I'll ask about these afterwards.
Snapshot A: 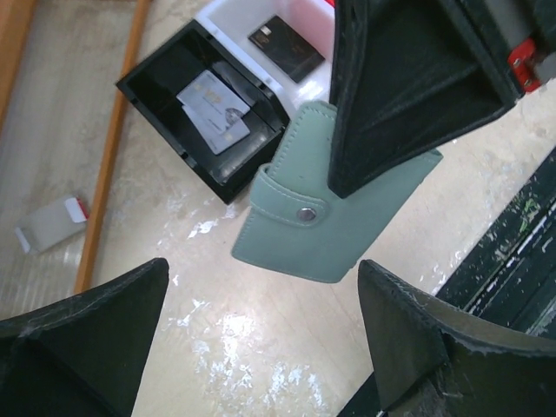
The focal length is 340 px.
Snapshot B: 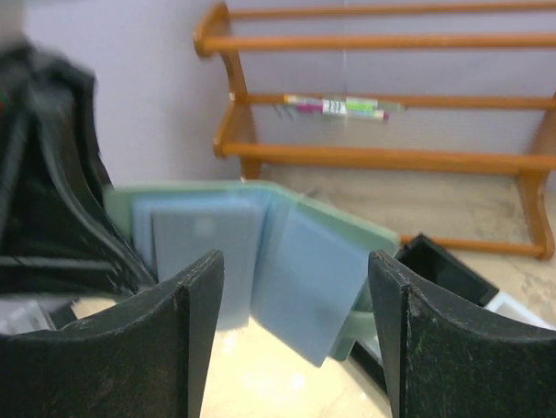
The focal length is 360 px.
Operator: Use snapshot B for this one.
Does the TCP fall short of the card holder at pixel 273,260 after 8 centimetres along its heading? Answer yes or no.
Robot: no
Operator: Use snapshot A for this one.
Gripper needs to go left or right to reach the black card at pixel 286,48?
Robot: right
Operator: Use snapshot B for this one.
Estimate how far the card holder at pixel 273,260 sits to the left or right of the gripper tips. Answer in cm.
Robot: left: 1.3
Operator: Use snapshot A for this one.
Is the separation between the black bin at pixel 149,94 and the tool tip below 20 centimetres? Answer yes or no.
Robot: no
